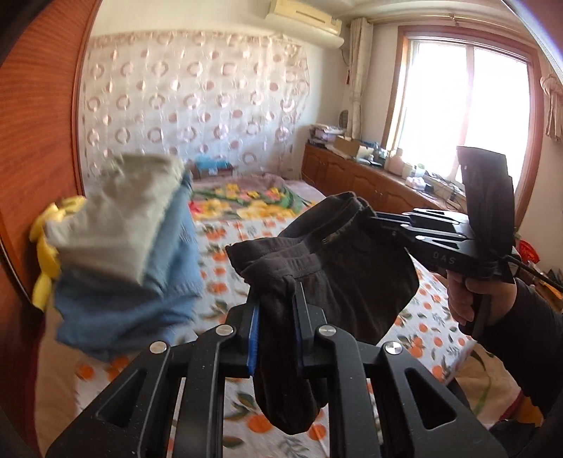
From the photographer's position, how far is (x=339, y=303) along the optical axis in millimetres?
153

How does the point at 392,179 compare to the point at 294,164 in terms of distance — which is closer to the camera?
the point at 392,179

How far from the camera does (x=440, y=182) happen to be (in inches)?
51.73

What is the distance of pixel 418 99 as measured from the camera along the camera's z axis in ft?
4.562

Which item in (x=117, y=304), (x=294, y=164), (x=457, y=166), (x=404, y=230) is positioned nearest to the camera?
(x=117, y=304)

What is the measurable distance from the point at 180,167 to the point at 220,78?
5.795ft

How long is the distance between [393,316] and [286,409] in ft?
0.371

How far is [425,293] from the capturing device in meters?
0.334

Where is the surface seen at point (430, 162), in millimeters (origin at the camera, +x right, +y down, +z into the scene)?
(1344, -670, 1471)

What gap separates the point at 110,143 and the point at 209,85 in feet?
3.184

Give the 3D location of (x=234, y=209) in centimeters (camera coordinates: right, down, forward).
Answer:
(-19.4, -14.4, 101.1)

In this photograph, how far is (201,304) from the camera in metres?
0.255

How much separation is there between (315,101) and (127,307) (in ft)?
7.767

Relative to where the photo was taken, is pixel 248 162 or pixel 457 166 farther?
pixel 248 162

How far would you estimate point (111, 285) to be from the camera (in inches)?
5.45

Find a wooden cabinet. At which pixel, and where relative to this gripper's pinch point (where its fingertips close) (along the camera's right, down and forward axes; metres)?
(351, 173), offset (0.633, -0.592, 1.573)

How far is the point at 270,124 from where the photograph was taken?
6.115 feet

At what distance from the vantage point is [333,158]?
6.101ft
